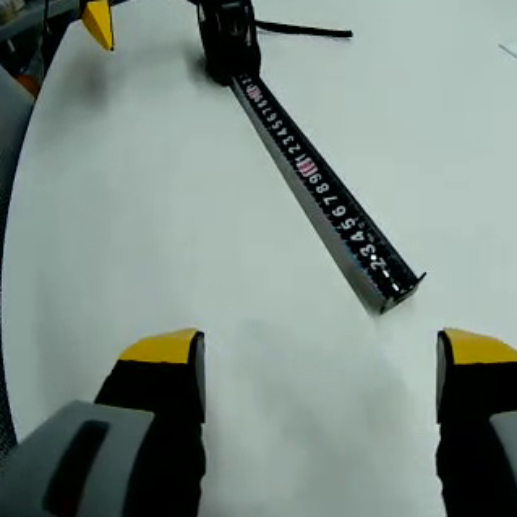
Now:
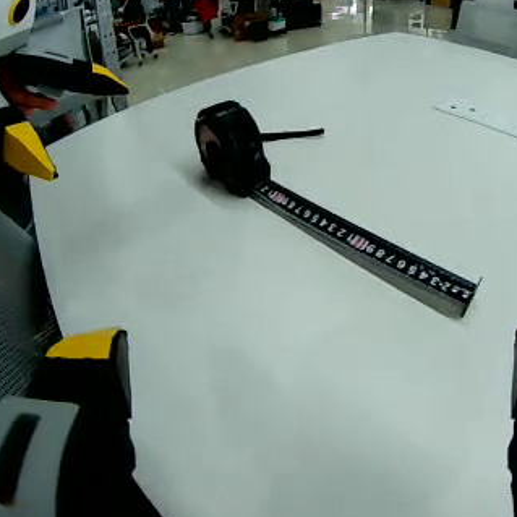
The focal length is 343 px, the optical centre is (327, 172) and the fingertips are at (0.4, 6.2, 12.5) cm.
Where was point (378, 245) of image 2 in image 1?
[325, 177]
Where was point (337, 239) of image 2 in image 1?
[286, 154]
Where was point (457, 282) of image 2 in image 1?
[395, 265]
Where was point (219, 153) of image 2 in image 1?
[209, 32]
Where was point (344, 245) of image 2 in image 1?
[288, 164]
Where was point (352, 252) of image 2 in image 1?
[292, 175]
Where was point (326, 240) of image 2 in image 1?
[274, 152]
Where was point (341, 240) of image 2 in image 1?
[288, 157]
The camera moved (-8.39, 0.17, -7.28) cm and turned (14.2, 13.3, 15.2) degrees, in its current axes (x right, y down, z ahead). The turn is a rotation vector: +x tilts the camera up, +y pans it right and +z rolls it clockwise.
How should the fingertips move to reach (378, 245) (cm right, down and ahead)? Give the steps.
Match in image 1: (325, 177)
Lens distortion: small
With the camera's turn undone = (325, 177) rotated by (-14.2, -13.3, -15.2) degrees = (256, 276)
Shift in x = 256 − 378 = -122 px
Pixels from centre = 256 − 327 = -71 px
Depth = (focal length × move right − pixels from centre × move ahead) / shift = (343 × (-8.39) − (-71) × (-7.28)) / (-122) = (-2877.77 − 516.88) / (-122) = -3394.65 / (-122) = 27.8 cm
Right of the camera ≈ 4.3 cm
Down from the camera ≈ 6.1 cm
Offset = (right, down, depth) − fingertips = (4.3, 6.1, 27.8) − (0.4, 6.2, 12.5) = (3.9, -0.1, 15.3) cm
If I closed now, would that point be between the fingertips? no
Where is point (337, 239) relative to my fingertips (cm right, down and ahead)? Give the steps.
Match in image 1: (286, 154)
Lens distortion: small
With the camera's turn undone = (286, 154) rotated by (-14.2, -13.3, -15.2) degrees = (208, 264)
Shift in x = 208 − 337 = -129 px
Pixels from centre = 208 − 327 = -119 px
Depth = (focal length × move right − pixels from centre × move ahead) / shift = (343 × (-8.39) − (-119) × (-7.28)) / (-129) = (-2877.77 − 866.32) / (-129) = -3744.09 / (-129) = 29.0 cm
Right of the camera = (x − centre x) × depth / focal length = (337 − 327) × 29.0 / 343 = 0.8 cm
Down from the camera = (y − centre y) × depth / focal length = (239 − 172) × 29.0 / 343 = 5.7 cm
Offset = (right, down, depth) − fingertips = (0.8, 5.7, 29.0) − (0.4, 6.2, 12.5) = (0.4, -0.5, 16.5) cm
If I closed now, would that point be between the fingertips? no
